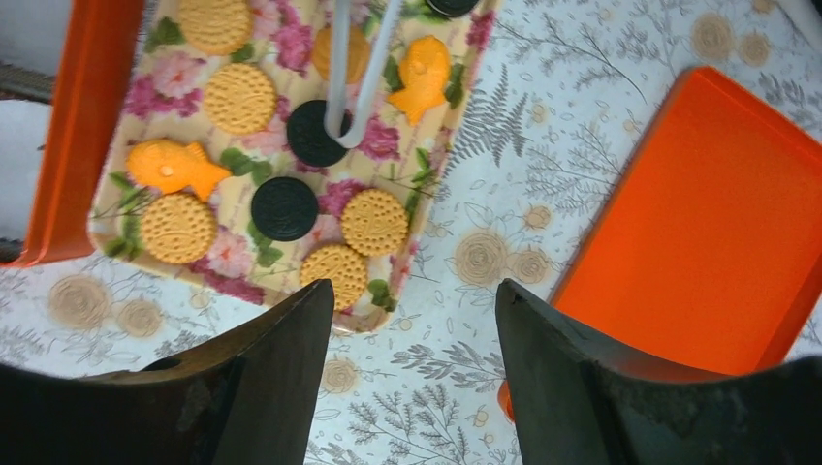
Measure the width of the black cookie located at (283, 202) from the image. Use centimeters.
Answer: 4.6 centimeters
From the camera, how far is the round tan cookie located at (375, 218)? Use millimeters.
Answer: 300 millimeters
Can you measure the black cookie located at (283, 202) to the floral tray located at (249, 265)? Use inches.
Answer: 2.2 inches
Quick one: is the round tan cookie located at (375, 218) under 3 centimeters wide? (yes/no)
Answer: no
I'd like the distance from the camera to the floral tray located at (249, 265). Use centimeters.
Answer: 30.1 centimeters
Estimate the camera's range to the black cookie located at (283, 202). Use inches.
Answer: 11.3 inches
